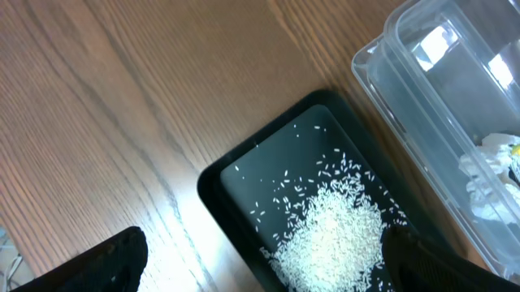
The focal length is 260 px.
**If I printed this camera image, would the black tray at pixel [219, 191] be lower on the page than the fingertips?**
no

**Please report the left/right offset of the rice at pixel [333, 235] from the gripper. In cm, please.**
right: 8.7cm

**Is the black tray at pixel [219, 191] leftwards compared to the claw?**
yes

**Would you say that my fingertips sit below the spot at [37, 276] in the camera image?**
no

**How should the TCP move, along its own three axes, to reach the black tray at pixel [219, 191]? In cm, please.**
left: 5.1cm, then down: 12.1cm, then forward: 19.8cm

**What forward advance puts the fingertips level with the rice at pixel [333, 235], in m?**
about 0.166m

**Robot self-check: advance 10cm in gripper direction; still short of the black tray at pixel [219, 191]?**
yes

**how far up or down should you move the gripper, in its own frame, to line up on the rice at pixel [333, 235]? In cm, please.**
down: 16.3cm

